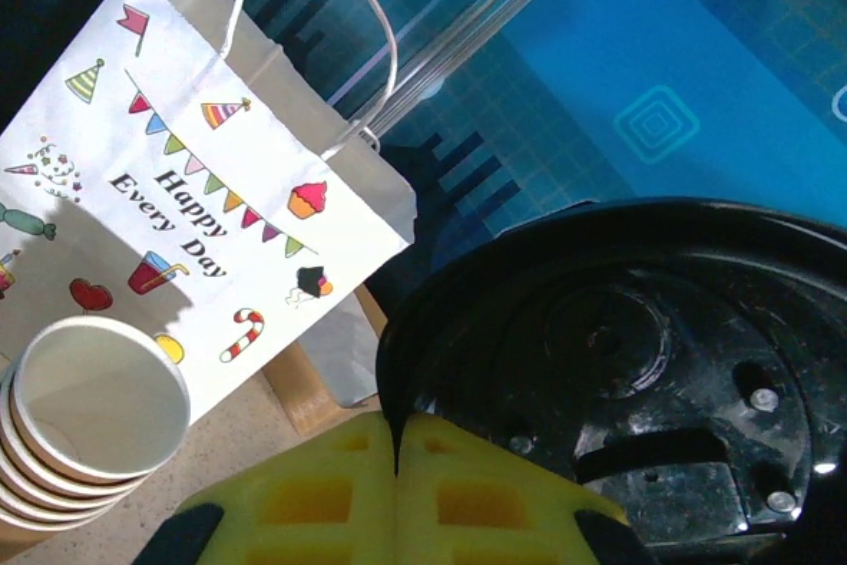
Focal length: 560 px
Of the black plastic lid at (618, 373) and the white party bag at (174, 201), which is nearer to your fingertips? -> the black plastic lid
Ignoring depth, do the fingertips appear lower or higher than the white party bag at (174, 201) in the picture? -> lower
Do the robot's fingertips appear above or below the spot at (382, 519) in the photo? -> above
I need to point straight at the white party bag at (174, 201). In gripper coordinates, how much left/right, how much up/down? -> 13.4 cm to the left, 5.6 cm down
